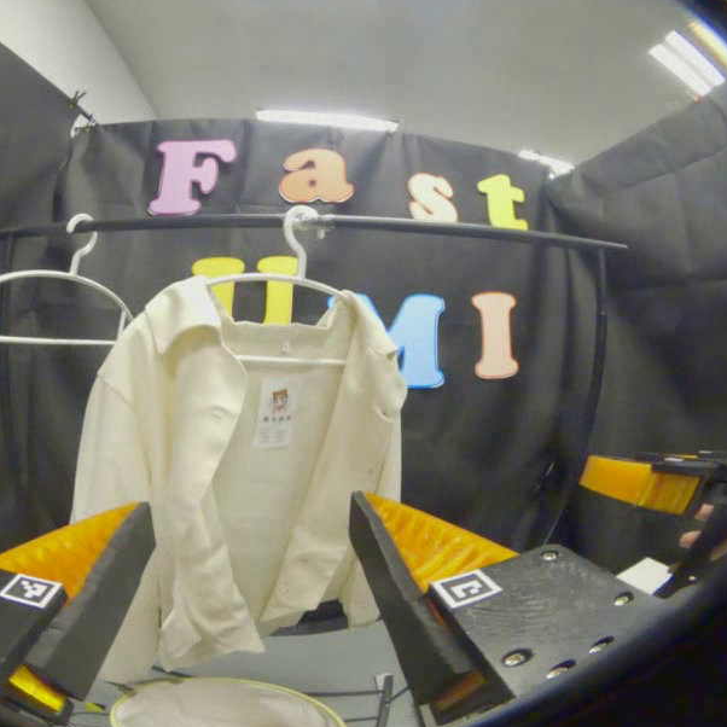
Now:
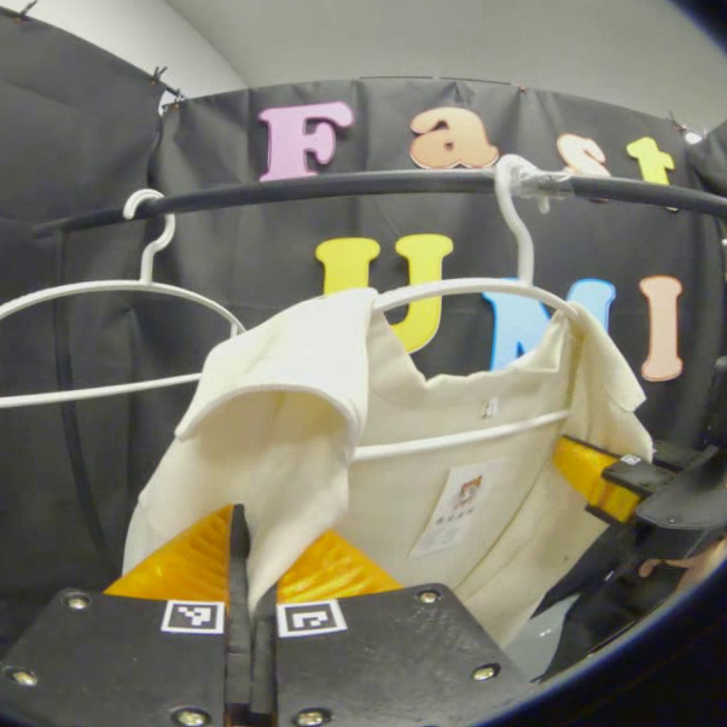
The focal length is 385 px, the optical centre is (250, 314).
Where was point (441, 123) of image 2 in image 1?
[309, 163]
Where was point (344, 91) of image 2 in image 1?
[234, 129]
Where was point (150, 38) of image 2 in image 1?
[80, 62]
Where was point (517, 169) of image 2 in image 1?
[302, 214]
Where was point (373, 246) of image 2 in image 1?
[239, 264]
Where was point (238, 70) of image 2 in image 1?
[151, 100]
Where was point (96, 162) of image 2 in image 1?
[13, 177]
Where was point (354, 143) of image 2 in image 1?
[234, 176]
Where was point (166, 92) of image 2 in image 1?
[80, 116]
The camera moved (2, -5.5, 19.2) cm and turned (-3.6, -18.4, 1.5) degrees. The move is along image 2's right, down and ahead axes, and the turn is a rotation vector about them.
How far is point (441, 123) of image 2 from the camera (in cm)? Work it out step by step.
Match in image 1: (309, 163)
Lens distortion: too large to triangulate
Depth: about 87.4 cm
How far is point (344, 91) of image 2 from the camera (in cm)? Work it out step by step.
Match in image 1: (234, 129)
Lens distortion: too large to triangulate
Depth: about 101.4 cm
